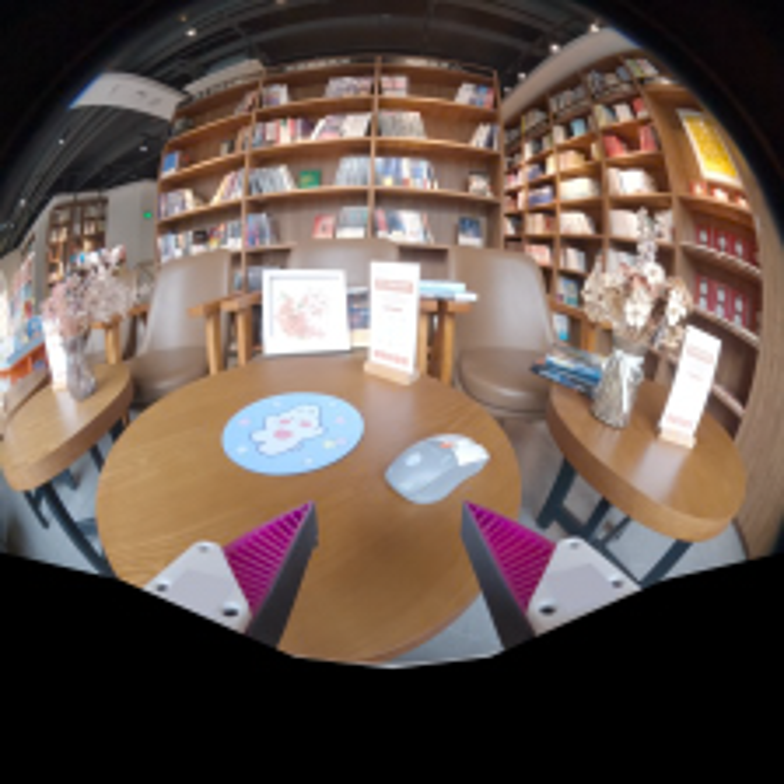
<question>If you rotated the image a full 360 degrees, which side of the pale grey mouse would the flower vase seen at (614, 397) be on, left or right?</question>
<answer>Right.</answer>
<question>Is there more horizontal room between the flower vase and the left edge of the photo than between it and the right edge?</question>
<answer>Yes.</answer>
